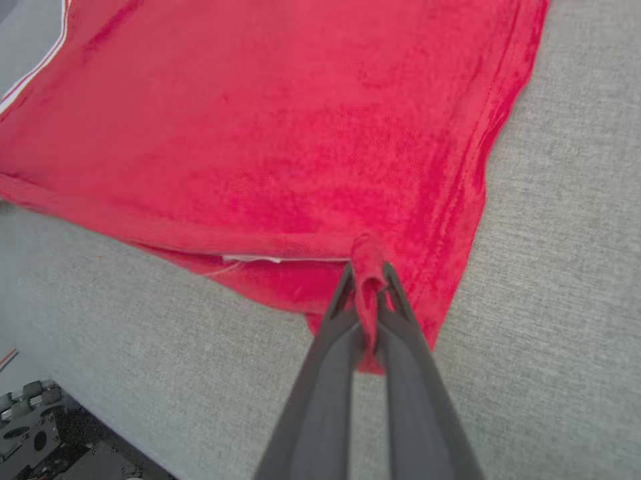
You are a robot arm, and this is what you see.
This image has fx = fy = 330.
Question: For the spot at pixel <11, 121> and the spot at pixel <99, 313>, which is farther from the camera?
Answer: the spot at pixel <11, 121>

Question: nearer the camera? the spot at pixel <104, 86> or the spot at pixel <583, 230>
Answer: the spot at pixel <583, 230>

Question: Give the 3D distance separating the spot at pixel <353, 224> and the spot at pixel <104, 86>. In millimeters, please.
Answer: roughly 240 millimeters

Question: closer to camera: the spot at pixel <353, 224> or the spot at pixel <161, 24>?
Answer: the spot at pixel <353, 224>

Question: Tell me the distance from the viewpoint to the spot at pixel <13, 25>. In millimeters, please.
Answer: roughly 404 millimeters

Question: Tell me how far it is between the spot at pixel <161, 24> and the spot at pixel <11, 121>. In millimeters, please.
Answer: roughly 170 millimeters

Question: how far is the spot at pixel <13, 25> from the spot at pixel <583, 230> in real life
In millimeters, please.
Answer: roughly 609 millimeters

